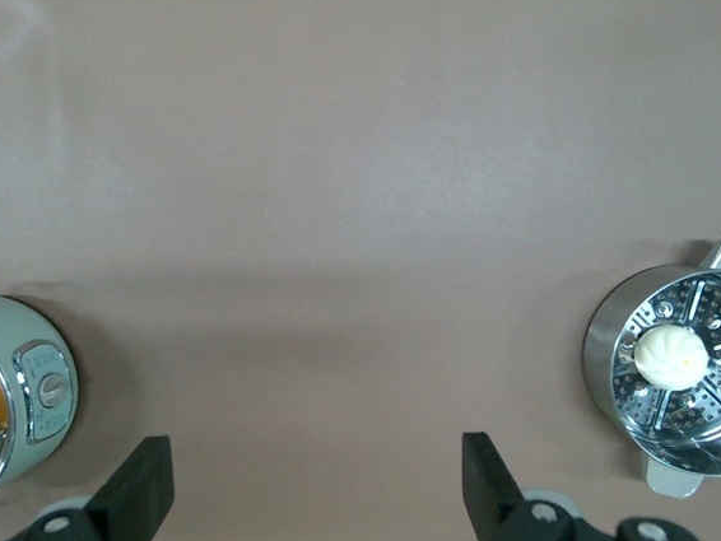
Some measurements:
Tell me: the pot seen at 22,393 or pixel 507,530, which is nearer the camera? Pixel 507,530
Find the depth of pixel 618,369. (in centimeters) 62.7 cm
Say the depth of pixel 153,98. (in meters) 0.627 m
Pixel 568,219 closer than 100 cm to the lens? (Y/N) Y
